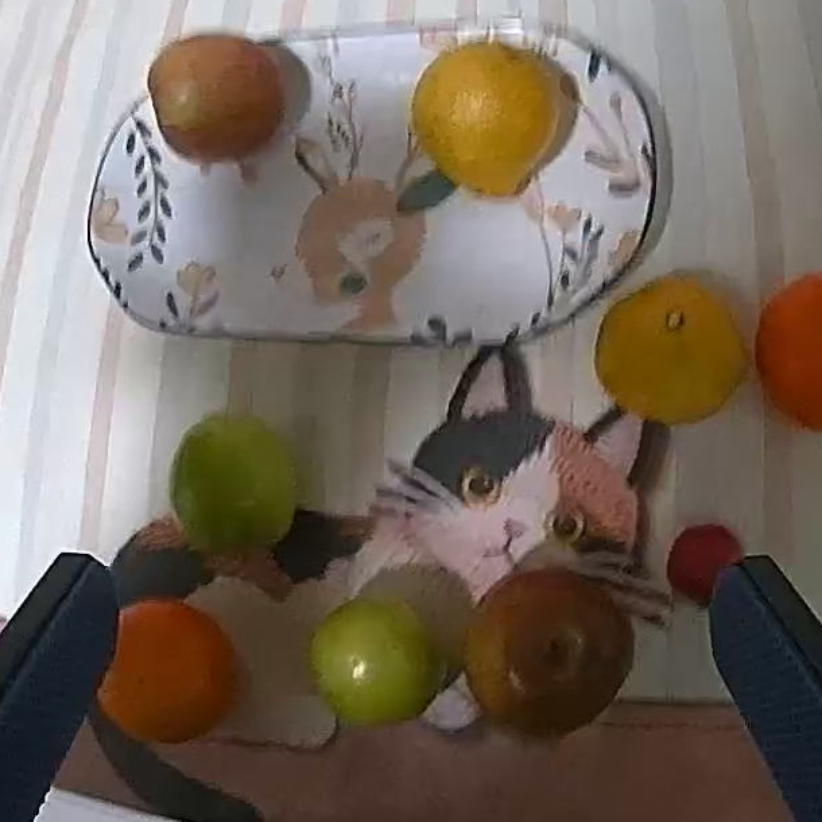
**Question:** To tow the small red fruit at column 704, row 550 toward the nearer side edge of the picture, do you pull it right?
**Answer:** yes

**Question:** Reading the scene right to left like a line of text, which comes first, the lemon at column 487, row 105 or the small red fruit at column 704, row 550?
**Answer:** the small red fruit

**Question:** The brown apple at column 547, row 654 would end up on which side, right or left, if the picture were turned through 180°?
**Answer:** left

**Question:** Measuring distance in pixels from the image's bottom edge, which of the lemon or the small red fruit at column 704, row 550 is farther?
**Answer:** the lemon

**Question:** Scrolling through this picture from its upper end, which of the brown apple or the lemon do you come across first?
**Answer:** the lemon

